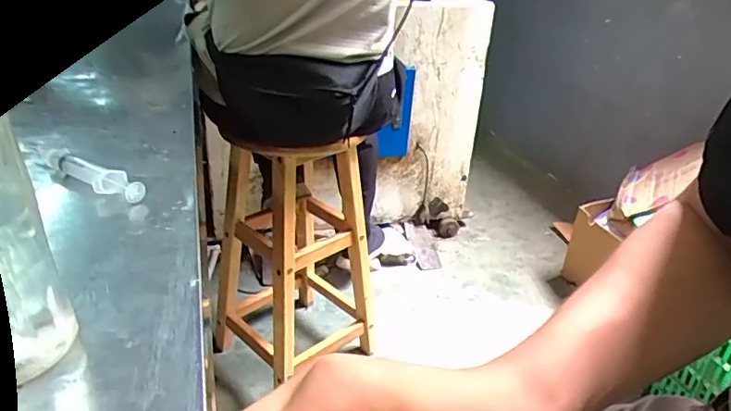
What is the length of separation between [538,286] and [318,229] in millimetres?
727

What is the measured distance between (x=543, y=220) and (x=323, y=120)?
137.9 cm

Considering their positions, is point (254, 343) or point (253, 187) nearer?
point (254, 343)

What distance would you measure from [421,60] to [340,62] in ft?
2.362

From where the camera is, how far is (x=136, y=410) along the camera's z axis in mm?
240

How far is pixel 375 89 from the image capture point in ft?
2.901

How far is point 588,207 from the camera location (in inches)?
62.42

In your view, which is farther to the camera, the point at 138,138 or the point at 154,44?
the point at 154,44

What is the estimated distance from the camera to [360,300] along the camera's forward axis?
4.138ft

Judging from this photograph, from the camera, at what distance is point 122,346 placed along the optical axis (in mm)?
274

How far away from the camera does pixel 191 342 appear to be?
27.6 centimetres

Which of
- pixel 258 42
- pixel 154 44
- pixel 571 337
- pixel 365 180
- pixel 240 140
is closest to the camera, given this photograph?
pixel 571 337

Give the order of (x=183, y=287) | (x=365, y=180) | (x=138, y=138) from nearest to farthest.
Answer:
(x=183, y=287) < (x=138, y=138) < (x=365, y=180)

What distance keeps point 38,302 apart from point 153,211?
114mm

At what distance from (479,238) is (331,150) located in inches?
42.03

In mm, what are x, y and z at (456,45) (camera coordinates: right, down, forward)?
(262, -458, 1512)

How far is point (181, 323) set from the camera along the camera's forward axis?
0.950ft

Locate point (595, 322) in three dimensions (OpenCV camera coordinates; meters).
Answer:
(0.112, 0.057, 0.258)

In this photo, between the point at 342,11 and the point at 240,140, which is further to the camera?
the point at 240,140

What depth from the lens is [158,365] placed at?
0.263 metres

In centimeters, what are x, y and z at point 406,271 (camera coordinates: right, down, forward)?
(13.0, 20.8, 165.8)

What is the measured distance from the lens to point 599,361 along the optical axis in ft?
0.793

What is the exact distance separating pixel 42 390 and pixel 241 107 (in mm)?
634
